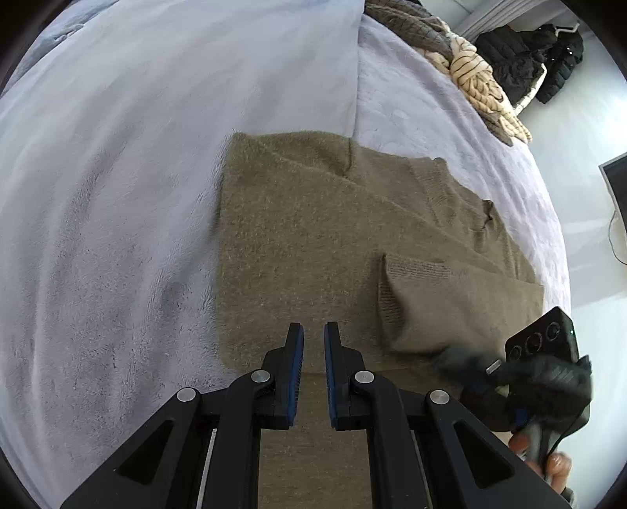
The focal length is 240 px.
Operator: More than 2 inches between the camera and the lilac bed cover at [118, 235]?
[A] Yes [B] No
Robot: A
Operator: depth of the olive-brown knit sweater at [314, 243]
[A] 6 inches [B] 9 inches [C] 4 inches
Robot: A
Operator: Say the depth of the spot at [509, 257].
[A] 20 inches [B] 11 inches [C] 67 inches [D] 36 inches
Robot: B
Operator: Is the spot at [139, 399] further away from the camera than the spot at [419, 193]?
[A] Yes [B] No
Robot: B
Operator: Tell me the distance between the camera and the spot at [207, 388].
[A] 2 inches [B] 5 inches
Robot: B
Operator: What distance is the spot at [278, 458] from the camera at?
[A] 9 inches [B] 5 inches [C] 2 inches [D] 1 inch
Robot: B
